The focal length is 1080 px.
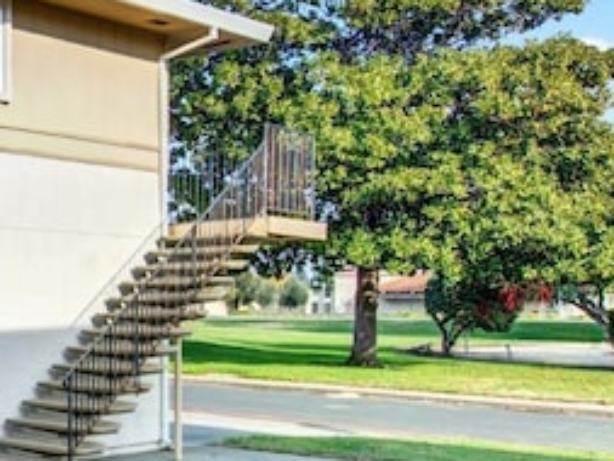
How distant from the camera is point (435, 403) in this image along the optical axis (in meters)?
20.5

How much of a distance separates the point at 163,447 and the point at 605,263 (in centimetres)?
1387

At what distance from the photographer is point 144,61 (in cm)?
1227

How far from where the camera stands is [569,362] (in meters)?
30.8

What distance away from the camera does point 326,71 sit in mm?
24556

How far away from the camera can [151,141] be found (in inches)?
485

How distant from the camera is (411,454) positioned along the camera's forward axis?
12166mm

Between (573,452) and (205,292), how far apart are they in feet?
19.8

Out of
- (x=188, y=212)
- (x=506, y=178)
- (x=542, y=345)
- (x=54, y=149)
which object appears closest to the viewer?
(x=54, y=149)

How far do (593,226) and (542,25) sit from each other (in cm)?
544

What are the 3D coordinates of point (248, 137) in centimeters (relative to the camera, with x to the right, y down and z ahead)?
(-136, -215, 2488)

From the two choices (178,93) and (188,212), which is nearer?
(188,212)

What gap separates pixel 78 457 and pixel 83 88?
13.0 feet

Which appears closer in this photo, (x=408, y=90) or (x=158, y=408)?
(x=158, y=408)

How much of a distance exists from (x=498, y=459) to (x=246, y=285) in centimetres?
5311

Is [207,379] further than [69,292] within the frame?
Yes

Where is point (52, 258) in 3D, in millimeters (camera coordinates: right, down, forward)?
(-2649, 290, 11009)

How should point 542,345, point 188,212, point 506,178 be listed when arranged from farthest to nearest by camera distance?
point 542,345 > point 506,178 > point 188,212

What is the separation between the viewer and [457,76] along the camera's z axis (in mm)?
24022

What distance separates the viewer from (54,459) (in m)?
9.75

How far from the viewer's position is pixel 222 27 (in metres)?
12.2

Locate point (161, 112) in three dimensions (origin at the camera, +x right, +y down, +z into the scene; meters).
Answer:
(-1.70, -1.38, 12.49)

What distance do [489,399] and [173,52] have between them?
10990mm
